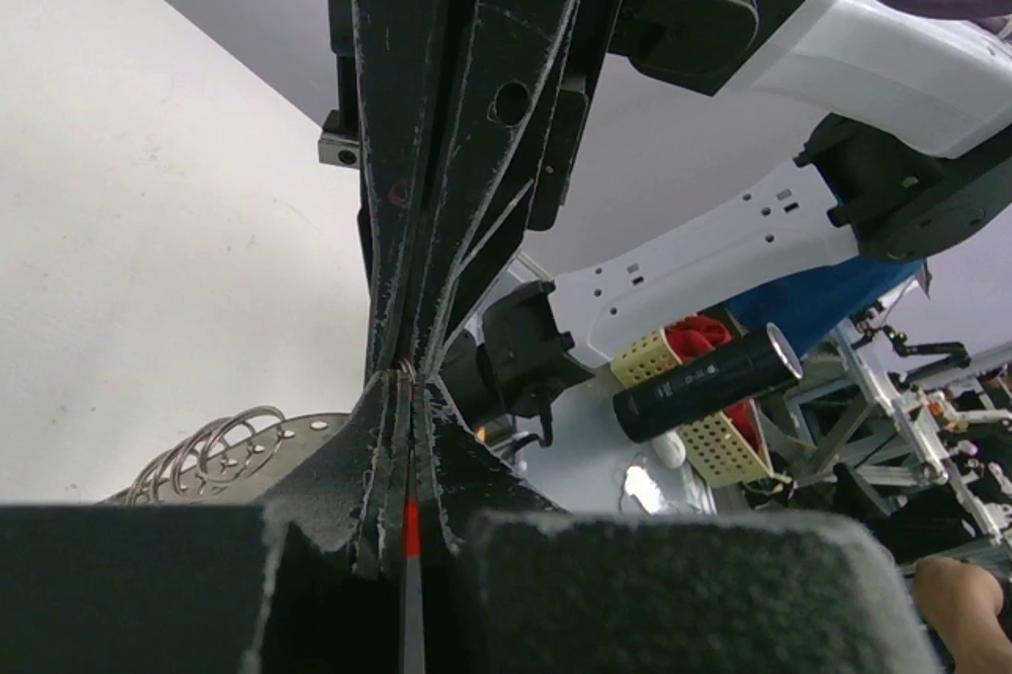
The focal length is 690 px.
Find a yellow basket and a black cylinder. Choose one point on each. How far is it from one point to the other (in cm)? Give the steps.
Yellow basket: pixel (726, 462), depth: about 95.0 cm
Black cylinder: pixel (745, 368), depth: about 75.5 cm
Difference in the image plane: about 16.5 cm
Depth difference = 95.0 - 75.5 = 19.5 cm
Straight-line distance = sqrt(difference in the image plane^2 + depth difference^2) = sqrt(16.5^2 + 19.5^2) = 25.5 cm
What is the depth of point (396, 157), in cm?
16.0
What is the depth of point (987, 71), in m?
0.334
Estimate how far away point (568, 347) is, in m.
0.498
